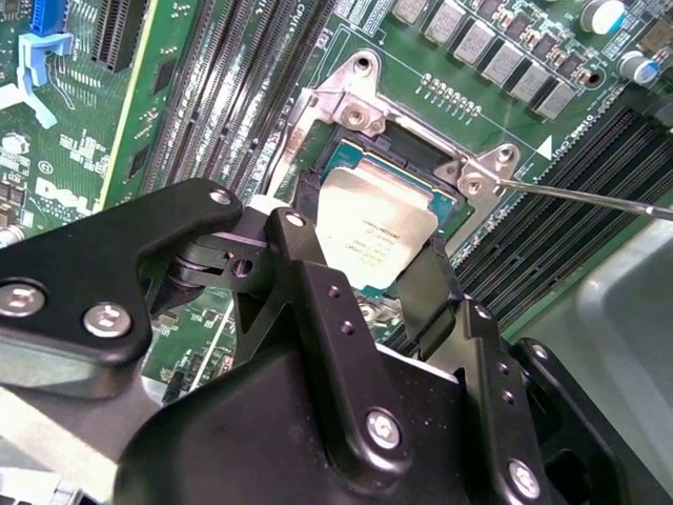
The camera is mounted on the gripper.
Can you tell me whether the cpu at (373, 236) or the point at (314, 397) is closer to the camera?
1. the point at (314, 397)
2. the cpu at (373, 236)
1.
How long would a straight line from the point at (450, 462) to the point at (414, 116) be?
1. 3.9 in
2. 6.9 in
1.
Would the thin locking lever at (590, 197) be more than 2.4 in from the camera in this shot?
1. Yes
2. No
1.
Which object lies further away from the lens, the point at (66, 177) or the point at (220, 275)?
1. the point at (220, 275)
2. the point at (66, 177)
2.
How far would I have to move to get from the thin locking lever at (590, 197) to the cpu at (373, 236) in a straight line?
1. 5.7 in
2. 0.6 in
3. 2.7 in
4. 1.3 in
3.
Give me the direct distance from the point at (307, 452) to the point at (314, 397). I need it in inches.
0.4 in.
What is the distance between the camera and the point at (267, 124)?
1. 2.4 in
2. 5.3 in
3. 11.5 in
2.
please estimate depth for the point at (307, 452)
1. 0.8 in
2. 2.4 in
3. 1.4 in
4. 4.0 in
2.
